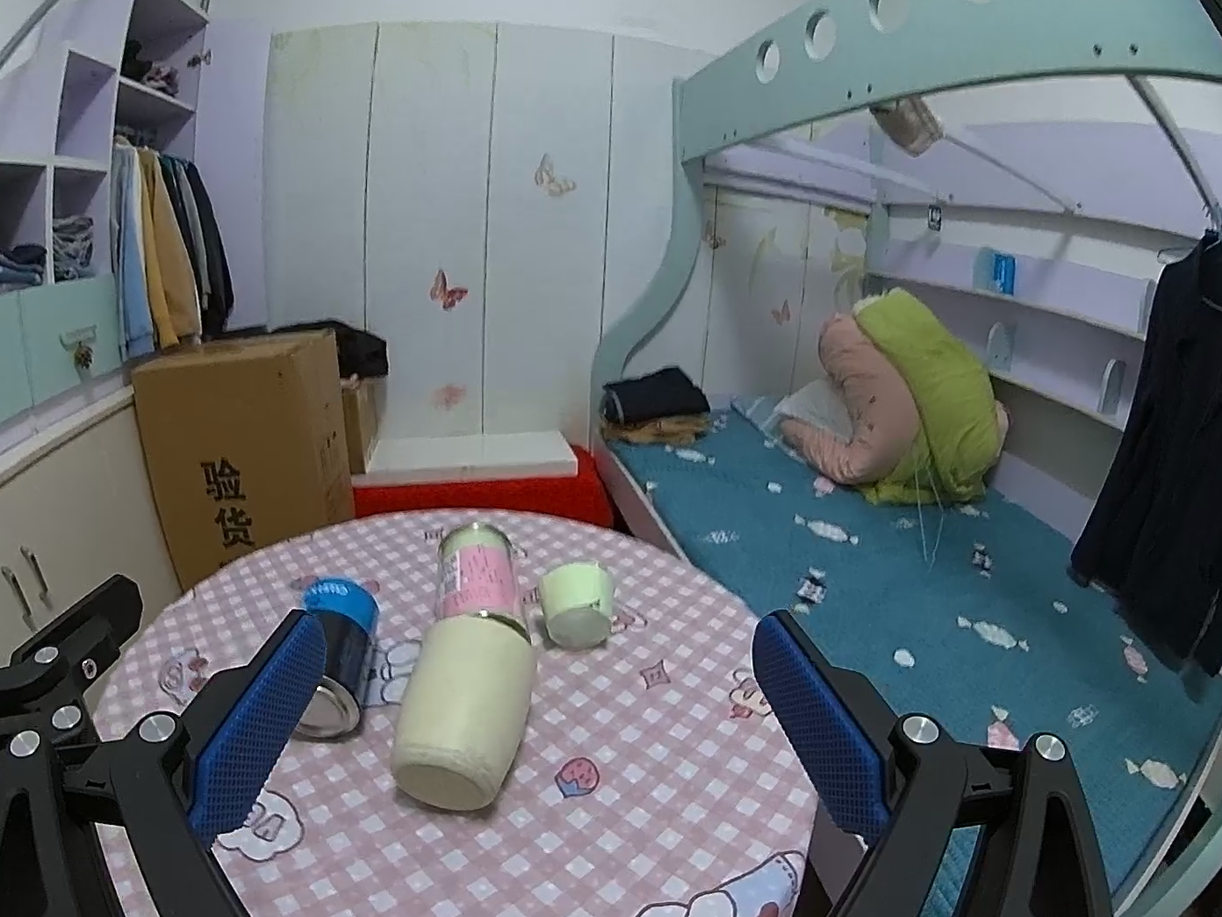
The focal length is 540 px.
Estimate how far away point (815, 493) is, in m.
1.353
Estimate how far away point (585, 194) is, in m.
1.645
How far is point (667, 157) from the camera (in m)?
1.618
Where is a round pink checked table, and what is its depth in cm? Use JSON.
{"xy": [627, 847], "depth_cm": 24.7}
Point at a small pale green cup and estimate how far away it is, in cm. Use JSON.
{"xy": [578, 602], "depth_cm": 39.6}
